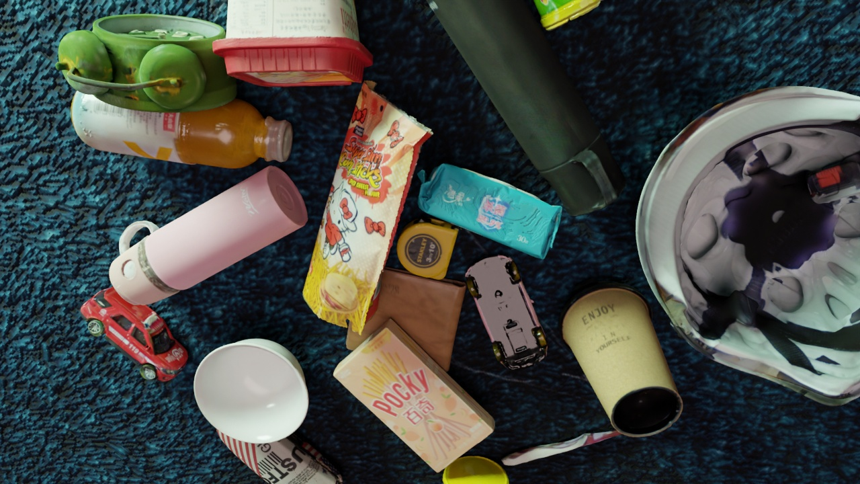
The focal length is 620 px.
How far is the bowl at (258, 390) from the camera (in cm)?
65.2
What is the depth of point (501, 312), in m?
0.60
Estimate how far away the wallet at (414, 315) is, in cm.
64.2
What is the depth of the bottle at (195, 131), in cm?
56.5
